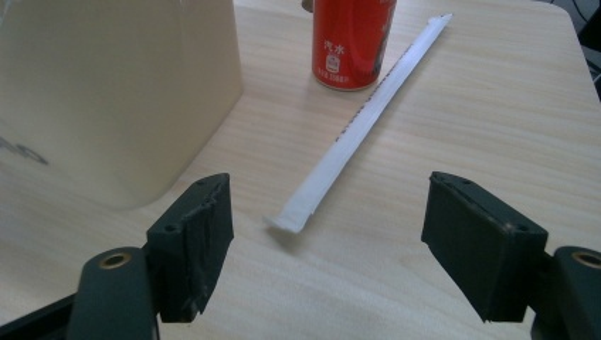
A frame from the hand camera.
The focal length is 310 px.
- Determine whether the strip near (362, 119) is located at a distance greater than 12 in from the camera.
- No
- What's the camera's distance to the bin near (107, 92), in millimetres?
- Roughly 130 mm.
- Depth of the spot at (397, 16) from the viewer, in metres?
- About 0.320 m.
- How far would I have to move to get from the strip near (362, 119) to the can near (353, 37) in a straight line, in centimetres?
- That's roughly 5.6 cm.
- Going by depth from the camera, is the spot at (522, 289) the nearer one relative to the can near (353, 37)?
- Yes
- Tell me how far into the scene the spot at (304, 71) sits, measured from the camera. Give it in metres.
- Estimated at 0.264 m.
